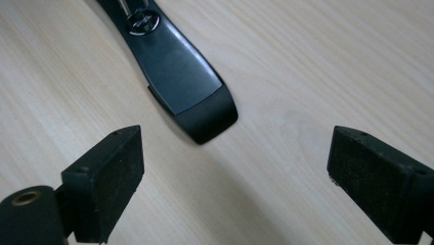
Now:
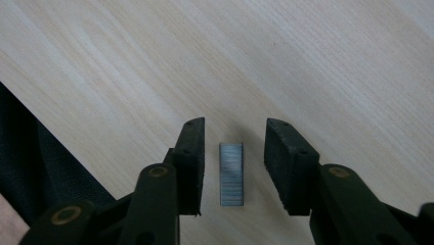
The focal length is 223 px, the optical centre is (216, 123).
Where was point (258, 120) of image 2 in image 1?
out of view
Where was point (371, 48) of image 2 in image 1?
out of view
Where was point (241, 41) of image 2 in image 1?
out of view
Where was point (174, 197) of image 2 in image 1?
on the gripper
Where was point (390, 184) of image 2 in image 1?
out of view
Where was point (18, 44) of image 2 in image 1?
out of view
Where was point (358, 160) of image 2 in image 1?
out of view
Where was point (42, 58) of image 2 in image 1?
out of view
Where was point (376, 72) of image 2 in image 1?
out of view
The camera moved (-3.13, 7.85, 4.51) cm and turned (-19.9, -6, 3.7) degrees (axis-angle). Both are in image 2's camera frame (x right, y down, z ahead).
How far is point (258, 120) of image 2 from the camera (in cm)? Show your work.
In image 1: out of view, so can't triangulate
Depth by eye ≈ 12.8 cm
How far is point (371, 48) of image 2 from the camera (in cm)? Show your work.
In image 1: out of view, so can't triangulate
Depth by eye ≈ 12.1 cm
